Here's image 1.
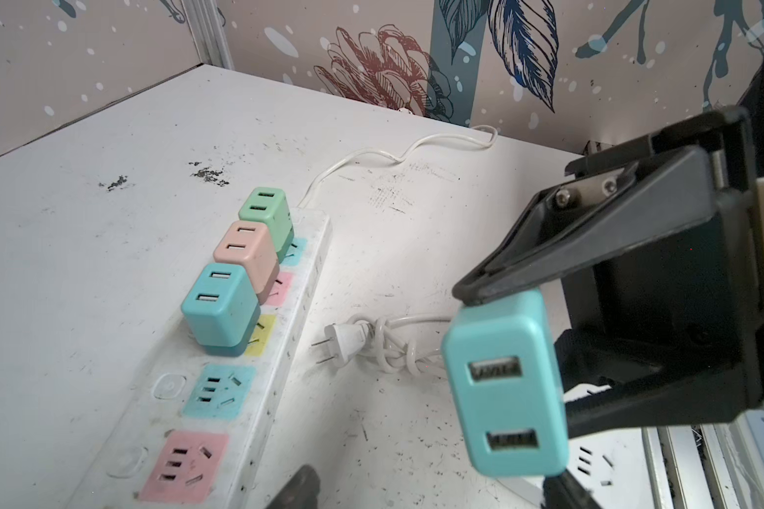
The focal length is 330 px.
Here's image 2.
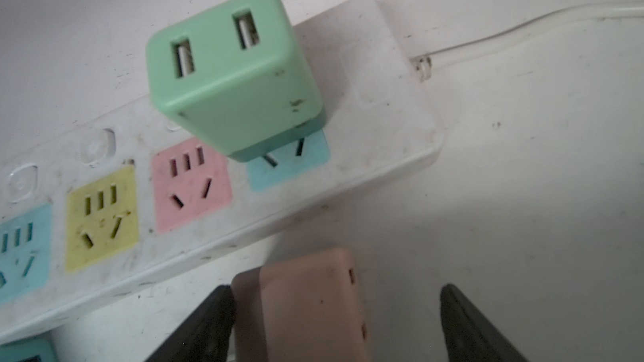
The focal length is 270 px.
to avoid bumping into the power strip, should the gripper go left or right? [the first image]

right

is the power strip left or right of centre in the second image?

left

